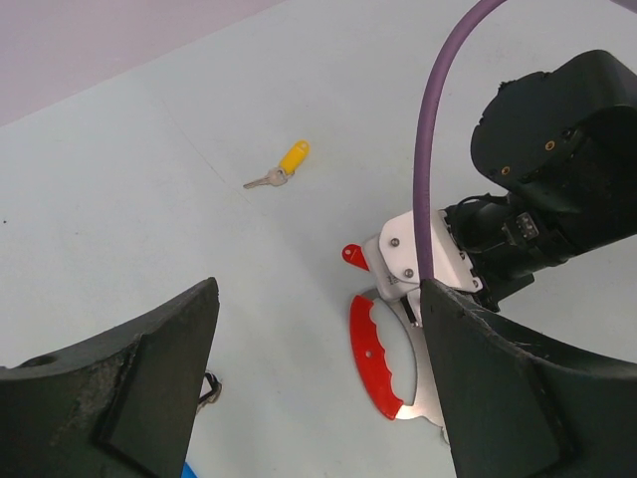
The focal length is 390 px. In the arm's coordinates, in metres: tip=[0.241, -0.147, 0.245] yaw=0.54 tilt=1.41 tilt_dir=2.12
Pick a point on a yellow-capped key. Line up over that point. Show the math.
Yellow-capped key: pixel (283, 166)
Going straight down, the gripper lands at: (335, 391)
Offset right in the image ~ -0.058 m
Offset up in the image ~ 0.256 m
Image right, in the arm's axes = (cos(yaw), sin(yaw)) = (cos(0.54), sin(0.54)) = (0.858, 0.514)
Image up, in the arm's axes = (-sin(yaw), cos(yaw)) = (-0.514, 0.858)
Move = offset right * image right + offset up * image up = -0.058 * (0.858, 0.514) + 0.256 * (-0.514, 0.858) = (-0.181, 0.190) m
New position = tip + move = (0.241, -0.147) + (-0.181, 0.190) = (0.060, 0.043) m
Length of the move = sqrt((-0.181)**2 + 0.190**2) = 0.262 m
Already lined up (within 0.02 m)? 0.262 >= 0.02, so no
